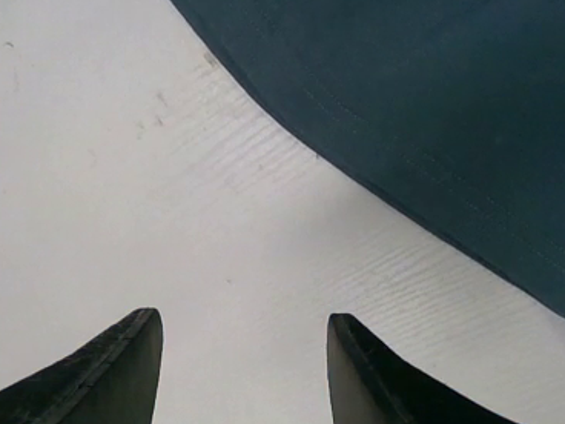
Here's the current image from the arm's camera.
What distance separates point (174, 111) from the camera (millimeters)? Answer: Roughly 271 mm.
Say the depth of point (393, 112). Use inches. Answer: Roughly 9.7 in from the viewpoint.
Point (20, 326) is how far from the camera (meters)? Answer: 0.325 m, roughly.
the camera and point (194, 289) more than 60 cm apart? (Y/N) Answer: N.
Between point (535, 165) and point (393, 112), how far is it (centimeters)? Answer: I get 5.9 cm.
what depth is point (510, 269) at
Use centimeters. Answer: The camera is 24.9 cm from point (510, 269).
